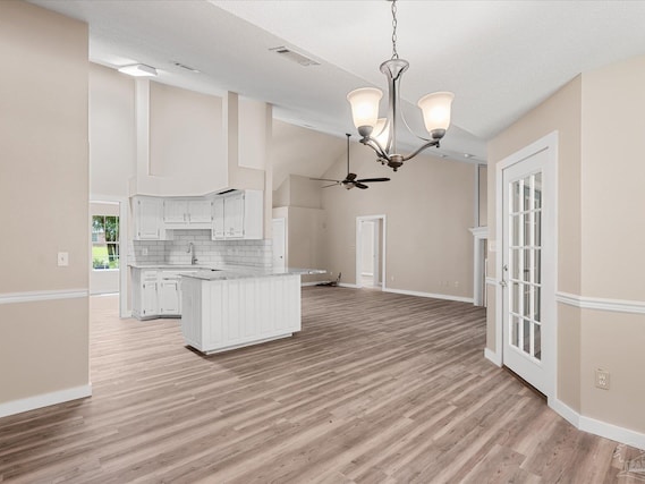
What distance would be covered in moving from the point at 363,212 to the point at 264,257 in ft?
17.2

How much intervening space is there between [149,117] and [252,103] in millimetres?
1986

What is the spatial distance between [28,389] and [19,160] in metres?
1.75

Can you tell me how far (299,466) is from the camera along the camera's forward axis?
208cm

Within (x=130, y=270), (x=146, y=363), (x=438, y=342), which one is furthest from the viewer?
(x=130, y=270)

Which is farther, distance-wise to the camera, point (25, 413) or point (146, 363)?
point (146, 363)

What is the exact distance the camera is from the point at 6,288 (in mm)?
2624

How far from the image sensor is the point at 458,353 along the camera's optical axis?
428 cm

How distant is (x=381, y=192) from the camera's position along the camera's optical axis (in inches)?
392

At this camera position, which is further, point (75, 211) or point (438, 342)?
point (438, 342)

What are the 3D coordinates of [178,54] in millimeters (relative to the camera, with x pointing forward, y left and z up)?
(3291, 1338, 1738)

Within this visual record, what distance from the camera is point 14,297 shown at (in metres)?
2.65

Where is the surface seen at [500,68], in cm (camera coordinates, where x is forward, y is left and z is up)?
(255, -127, 124)

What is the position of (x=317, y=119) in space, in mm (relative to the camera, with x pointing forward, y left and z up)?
(5558, 72, 1913)

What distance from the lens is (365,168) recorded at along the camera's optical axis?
1038 centimetres

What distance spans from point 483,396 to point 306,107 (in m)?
3.83

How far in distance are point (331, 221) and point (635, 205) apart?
917 cm

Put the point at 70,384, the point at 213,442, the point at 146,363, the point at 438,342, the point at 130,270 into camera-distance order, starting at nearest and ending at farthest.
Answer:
1. the point at 213,442
2. the point at 70,384
3. the point at 146,363
4. the point at 438,342
5. the point at 130,270

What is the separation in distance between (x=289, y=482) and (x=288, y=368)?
1.76 m

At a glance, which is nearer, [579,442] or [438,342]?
[579,442]

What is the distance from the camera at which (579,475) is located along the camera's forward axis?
6.66ft

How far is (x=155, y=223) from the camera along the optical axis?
6.31m

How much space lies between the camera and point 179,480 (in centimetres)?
192
